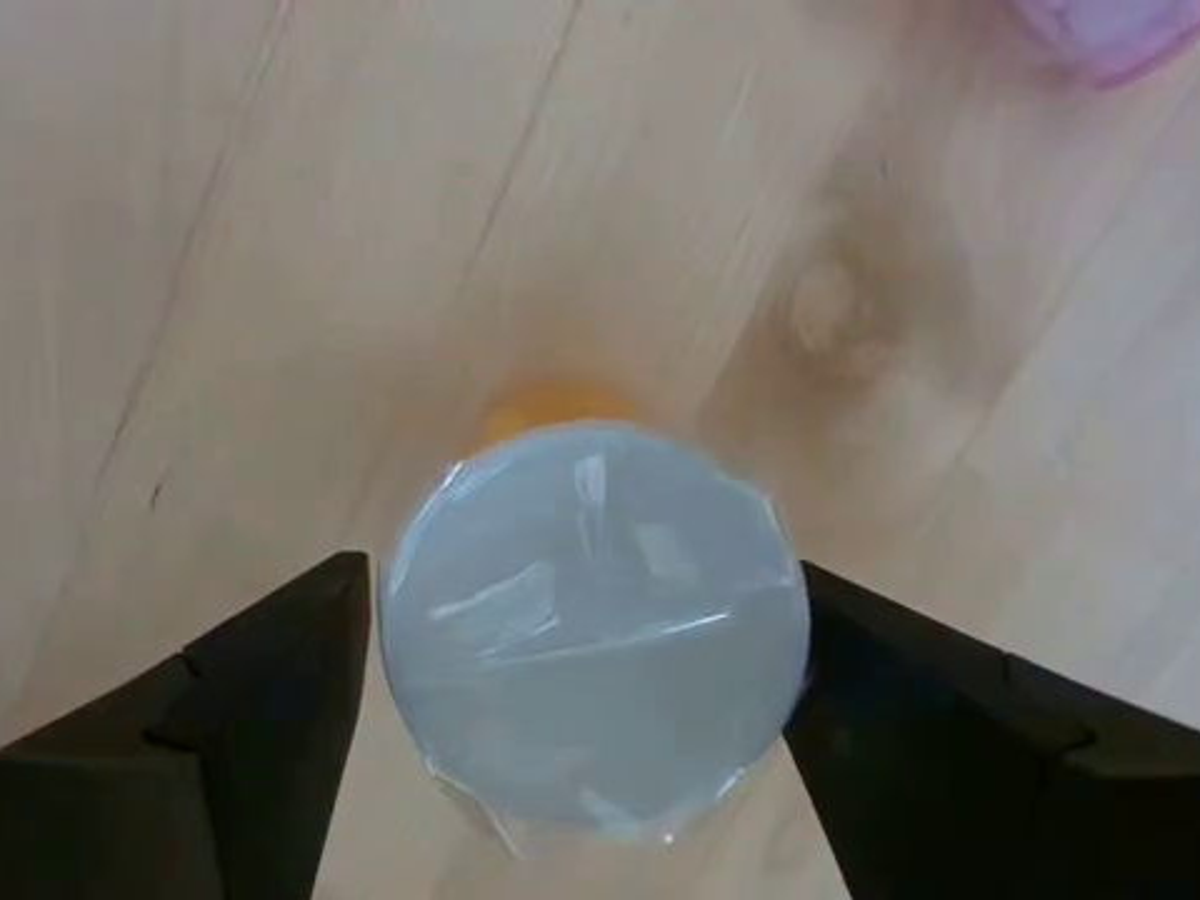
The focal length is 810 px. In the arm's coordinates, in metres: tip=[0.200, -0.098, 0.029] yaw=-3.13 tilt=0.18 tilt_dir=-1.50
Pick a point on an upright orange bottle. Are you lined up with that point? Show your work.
Upright orange bottle: pixel (588, 656)
Where the gripper would land: (556, 599)
Error right in the image ≈ 0.002 m
Error up in the image ≈ 0.002 m
Image right, in the arm's axes = (cos(yaw), sin(yaw)) = (cos(-3.13), sin(-3.13)) = (-1.000, -0.012)
Image up, in the arm's axes = (-sin(yaw), cos(yaw)) = (0.012, -1.000)
Move = error right · image right + error up · image up = 0.002 · (-1.000, -0.012) + 0.002 · (0.012, -1.000) = (-0.002, -0.002) m
New position = tip + move = (0.200, -0.098) + (-0.002, -0.002) = (0.198, -0.100) m
Length of the move = √((-0.002)² + (-0.002)²) = 0.003 m
Lined up (within 0.02 m)? 0.003 < 0.02, so yes
